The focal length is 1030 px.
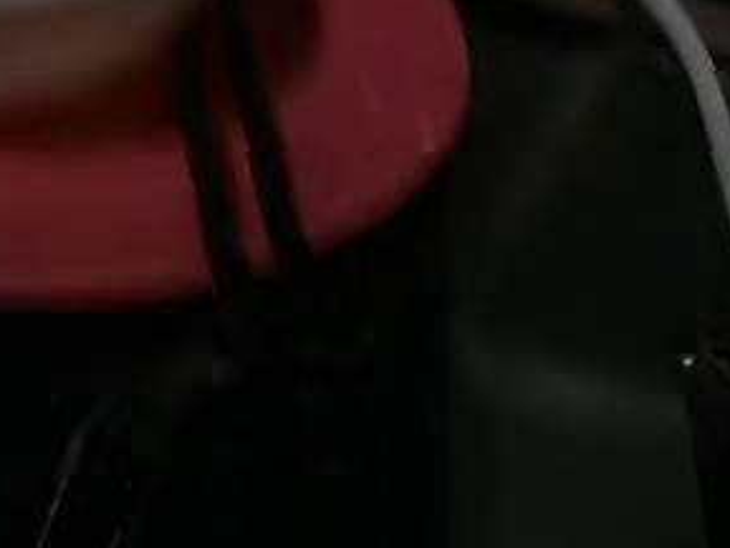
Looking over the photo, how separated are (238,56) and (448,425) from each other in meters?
0.10

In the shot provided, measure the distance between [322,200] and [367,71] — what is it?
0.05 metres

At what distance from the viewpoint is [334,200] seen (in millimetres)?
215

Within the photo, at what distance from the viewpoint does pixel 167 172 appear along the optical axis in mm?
218

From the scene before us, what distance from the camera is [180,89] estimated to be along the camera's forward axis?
0.775 feet

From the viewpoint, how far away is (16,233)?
7.57 inches

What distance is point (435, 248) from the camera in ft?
0.79

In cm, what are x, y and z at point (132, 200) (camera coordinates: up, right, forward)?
(1.5, -4.7, 20.9)

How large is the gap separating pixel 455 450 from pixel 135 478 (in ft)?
0.44

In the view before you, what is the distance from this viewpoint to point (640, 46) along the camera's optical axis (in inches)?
14.69

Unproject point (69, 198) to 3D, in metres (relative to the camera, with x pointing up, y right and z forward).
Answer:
(0.015, -0.059, 0.206)

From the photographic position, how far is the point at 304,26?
268 mm

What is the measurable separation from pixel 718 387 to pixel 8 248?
13.4 cm

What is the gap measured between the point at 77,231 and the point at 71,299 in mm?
20

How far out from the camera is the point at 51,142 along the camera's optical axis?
21.9 cm

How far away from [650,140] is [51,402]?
8.94 inches

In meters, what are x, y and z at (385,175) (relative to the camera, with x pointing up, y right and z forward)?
(0.021, 0.004, 0.222)

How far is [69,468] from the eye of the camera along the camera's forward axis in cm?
7.7
